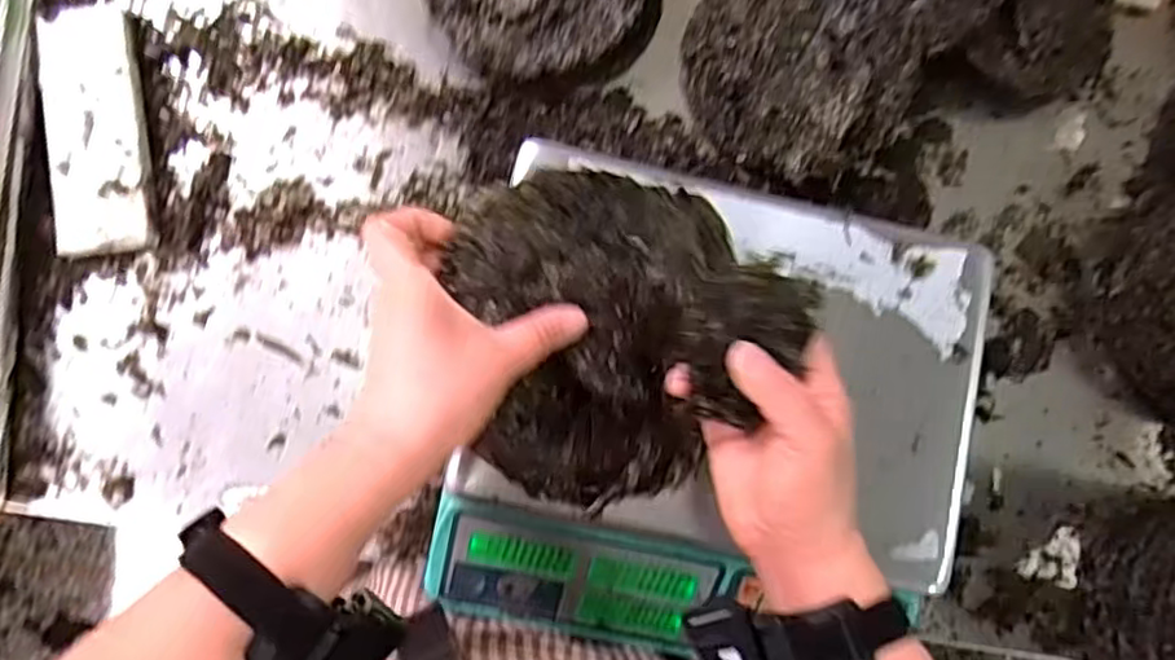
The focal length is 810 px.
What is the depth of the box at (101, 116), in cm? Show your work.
Edges: (83, 6), (111, 254)
Physical size ≈ 20.6 cm
Apparent size = sqrt((111 - 83)^2 + (254 - 6)^2) = 250 px
Distance from the camera = focal length * physical size / apparent size = 810 * 20.6 / 250 = 66.7 cm
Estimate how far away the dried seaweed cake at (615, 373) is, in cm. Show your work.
Edges: (585, 170), (585, 508)
Physical size ≈ 18.9 cm
Apparent size = 508 - 170 = 338 px
Distance from the camera = focal length * physical size / apparent size = 810 * 18.9 / 338 = 45.3 cm
